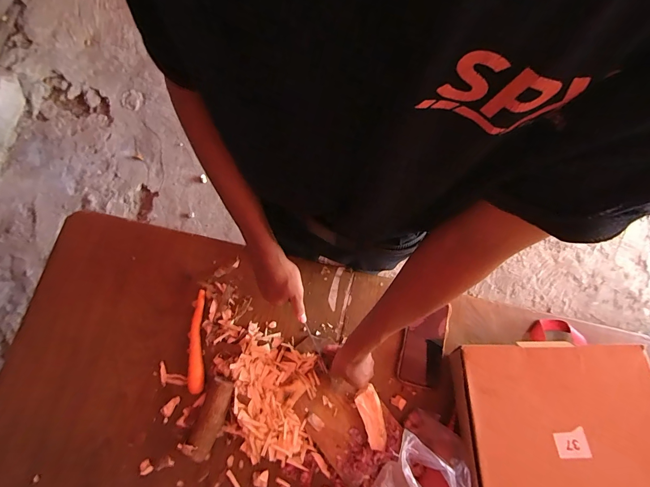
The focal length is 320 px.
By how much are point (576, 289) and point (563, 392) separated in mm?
1180

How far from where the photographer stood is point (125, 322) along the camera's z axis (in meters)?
0.631

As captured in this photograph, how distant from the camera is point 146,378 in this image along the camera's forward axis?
0.607 metres

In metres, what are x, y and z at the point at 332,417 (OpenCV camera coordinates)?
(0.014, 0.317, 0.583)

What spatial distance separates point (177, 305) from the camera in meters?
0.642

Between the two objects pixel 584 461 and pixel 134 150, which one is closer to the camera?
pixel 584 461

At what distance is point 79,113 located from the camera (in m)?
1.595

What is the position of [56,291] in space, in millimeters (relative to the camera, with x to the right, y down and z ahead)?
(-529, 94, 632)

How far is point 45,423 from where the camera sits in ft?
1.933

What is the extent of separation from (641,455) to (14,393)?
0.995 metres

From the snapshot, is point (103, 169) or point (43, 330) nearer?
point (43, 330)

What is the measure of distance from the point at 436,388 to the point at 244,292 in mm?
414

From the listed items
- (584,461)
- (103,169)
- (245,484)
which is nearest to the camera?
(584,461)

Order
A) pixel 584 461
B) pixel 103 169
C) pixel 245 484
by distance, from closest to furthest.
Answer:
pixel 584 461 < pixel 245 484 < pixel 103 169

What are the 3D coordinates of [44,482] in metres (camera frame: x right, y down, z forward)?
(-0.499, 0.426, 0.571)

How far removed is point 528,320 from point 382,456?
1.234 feet

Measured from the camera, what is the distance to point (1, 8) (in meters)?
1.565

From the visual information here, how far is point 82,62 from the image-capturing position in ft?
5.459

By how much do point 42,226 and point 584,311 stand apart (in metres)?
2.434

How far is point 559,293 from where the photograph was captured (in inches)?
53.72

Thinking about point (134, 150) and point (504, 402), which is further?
point (134, 150)

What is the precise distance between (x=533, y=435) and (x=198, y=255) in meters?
0.645

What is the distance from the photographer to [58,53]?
5.446 feet
